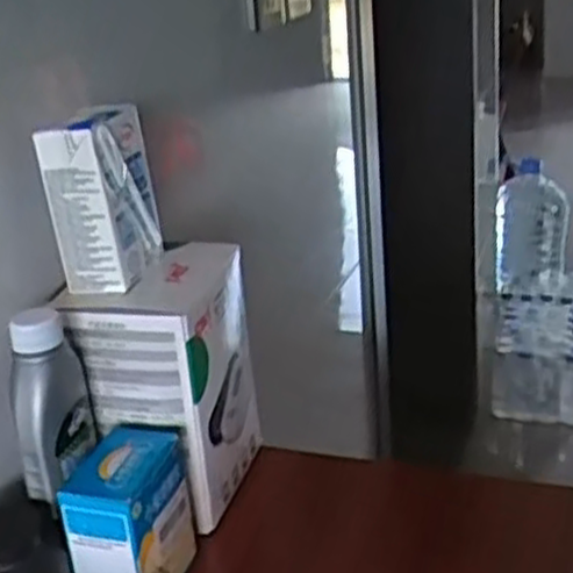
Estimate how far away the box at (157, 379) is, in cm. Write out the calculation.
Edge pixels: (127, 291), (215, 528)
True size ≈ 17.2 cm
Size in pixels = √((215 − 127)² + (528 − 291)²) = 253 px
Focal length ≈ 920 px
Distance from the camera = focal length × true size / size in pixels = 920 × 17.2 / 253 = 62.5 cm
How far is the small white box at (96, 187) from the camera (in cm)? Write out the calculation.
Edge pixels: (87, 108), (124, 293)
True size ≈ 11.9 cm
Size in pixels = √((124 − 87)² + (293 − 108)²) = 189 px
Distance from the camera = focal length × true size / size in pixels = 920 × 11.9 / 189 = 57.9 cm
